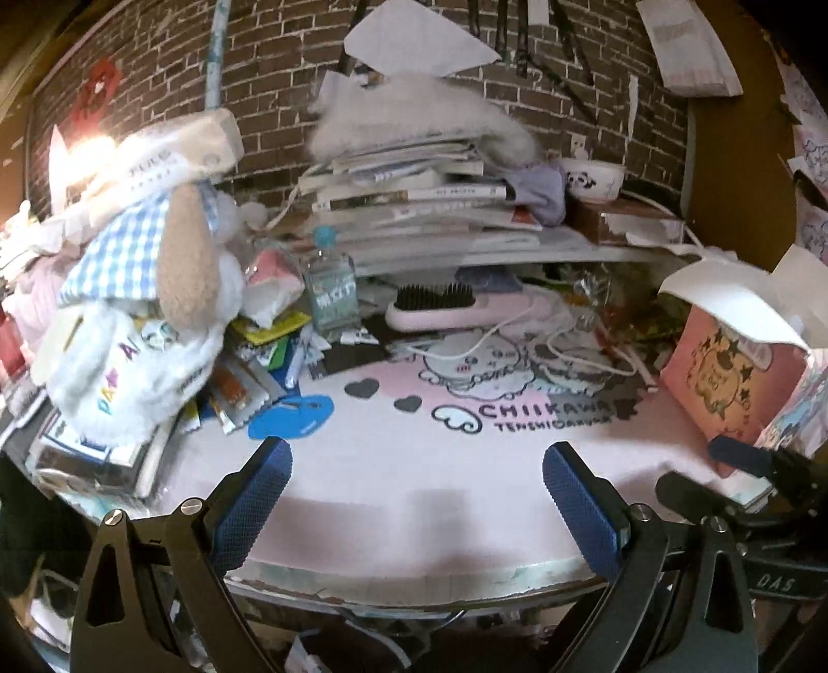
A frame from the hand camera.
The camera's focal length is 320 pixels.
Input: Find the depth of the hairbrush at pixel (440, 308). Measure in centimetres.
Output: 32.4cm
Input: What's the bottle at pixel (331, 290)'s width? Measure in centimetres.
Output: 5.0cm
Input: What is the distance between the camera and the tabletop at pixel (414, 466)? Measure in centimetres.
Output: 20.3cm
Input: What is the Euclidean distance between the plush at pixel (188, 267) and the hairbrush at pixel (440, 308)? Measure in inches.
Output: 9.3in
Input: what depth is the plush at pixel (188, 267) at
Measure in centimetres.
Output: 15.8cm
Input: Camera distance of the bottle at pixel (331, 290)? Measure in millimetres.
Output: 306mm
